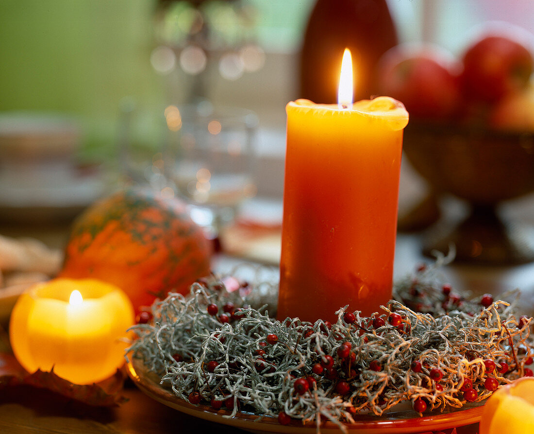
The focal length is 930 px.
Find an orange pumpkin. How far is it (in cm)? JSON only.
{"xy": [138, 245], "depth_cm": 66.1}
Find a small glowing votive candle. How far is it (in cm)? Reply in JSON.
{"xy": [71, 328], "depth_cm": 56.4}
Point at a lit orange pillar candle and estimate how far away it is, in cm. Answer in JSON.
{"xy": [340, 205], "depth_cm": 52.0}
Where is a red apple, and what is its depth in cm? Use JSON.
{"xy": [421, 80], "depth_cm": 90.8}
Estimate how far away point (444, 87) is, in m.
0.91
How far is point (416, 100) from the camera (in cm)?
90.8
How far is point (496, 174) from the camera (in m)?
0.84
